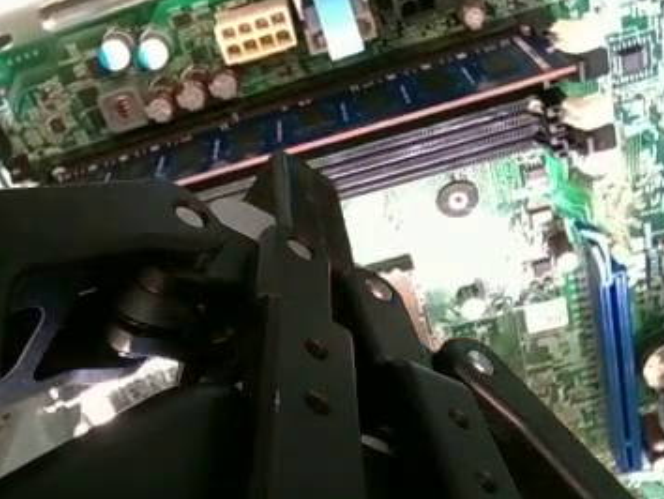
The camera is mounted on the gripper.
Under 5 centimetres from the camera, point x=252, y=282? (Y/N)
N
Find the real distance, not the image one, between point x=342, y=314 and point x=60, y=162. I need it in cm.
The real-world distance between point x=342, y=314 and point x=60, y=162 is approximately 11.6 centimetres.
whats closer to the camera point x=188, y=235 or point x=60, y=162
Between point x=188, y=235 and point x=60, y=162, the one closer to the camera is point x=188, y=235.
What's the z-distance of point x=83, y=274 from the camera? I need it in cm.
Point x=83, y=274 appears at a camera distance of 9.3 centimetres.
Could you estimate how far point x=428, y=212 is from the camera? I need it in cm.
The z-distance from the camera to point x=428, y=212 is 22.3 centimetres.
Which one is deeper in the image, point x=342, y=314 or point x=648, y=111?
Of point x=648, y=111 and point x=342, y=314, the one sitting further away is point x=648, y=111.
